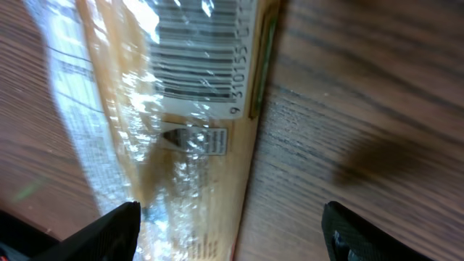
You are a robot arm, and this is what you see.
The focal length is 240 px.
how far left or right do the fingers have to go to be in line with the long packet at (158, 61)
From here, 2.2cm left.
